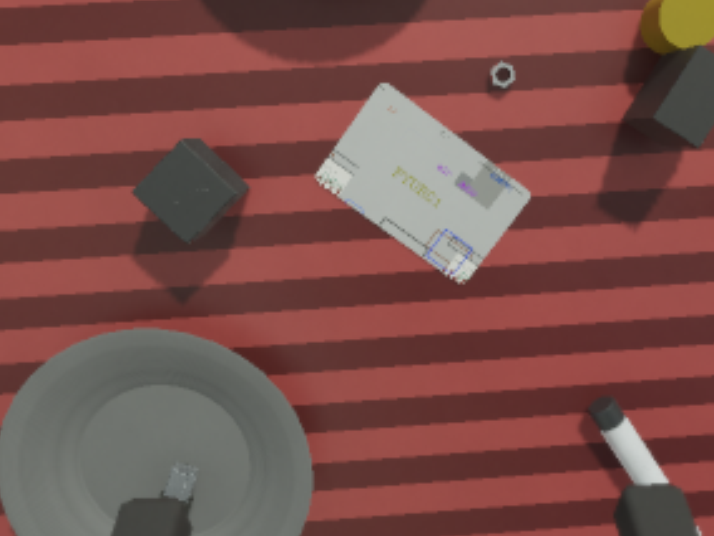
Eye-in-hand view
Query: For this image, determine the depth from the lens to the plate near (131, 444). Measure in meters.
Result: I'd estimate 0.332 meters.
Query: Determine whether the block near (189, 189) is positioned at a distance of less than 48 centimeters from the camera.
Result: yes
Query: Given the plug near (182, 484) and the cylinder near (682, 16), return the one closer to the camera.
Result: Going with the cylinder.
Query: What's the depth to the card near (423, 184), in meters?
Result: Looks like 0.305 meters.
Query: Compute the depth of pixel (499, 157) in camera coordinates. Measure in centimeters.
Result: 30.2 centimeters or so.
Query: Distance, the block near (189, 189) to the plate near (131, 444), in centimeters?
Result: Around 13.4 centimeters.
